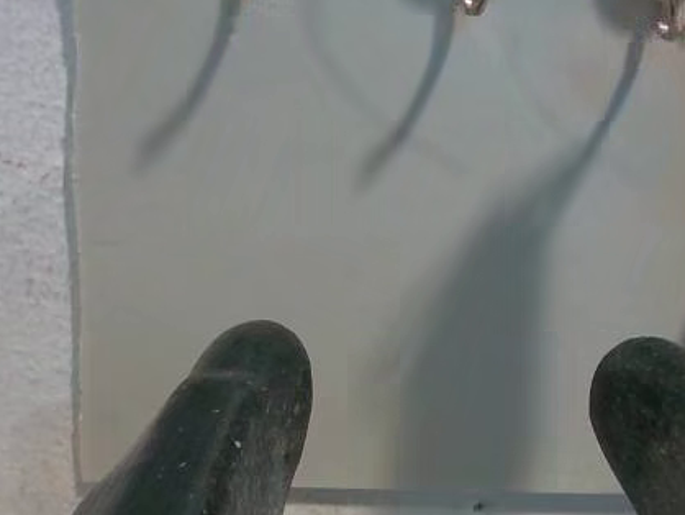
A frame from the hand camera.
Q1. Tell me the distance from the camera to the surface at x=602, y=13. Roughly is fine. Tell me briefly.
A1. Estimated at 208 mm.

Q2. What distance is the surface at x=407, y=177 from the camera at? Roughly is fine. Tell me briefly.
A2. Estimated at 220 mm.

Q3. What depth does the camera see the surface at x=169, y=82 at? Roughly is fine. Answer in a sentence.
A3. It's about 213 mm away.

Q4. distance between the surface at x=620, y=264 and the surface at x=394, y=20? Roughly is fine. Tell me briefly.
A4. Straight line: 112 mm.

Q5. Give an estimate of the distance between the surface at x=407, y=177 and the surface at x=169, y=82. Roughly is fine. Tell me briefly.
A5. 78 mm

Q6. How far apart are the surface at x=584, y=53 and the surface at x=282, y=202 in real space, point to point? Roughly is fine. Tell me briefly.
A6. Just about 107 mm.

